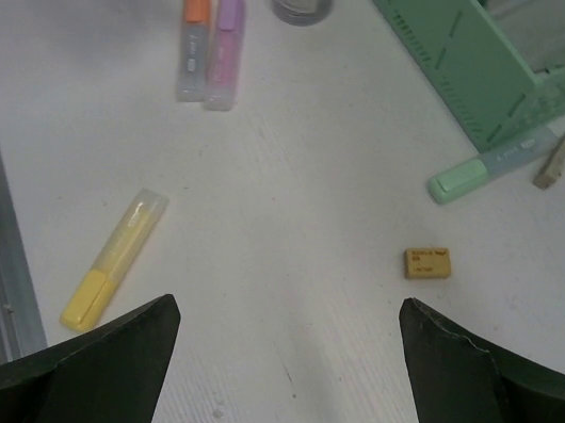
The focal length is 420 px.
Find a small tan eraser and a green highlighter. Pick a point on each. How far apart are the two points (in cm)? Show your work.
Small tan eraser: at (425, 263), depth ≈ 31.3 cm
Green highlighter: at (456, 181), depth ≈ 32.7 cm
Offset in the image plane ≈ 7.1 cm
Depth offset = 32.7 - 31.3 = 1.4 cm
Distance = √(offset in the image plane² + depth offset²) = √(7.1² + 1.4²) = 7.2 cm
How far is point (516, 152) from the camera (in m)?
0.34
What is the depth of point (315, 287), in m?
0.32
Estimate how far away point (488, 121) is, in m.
0.33
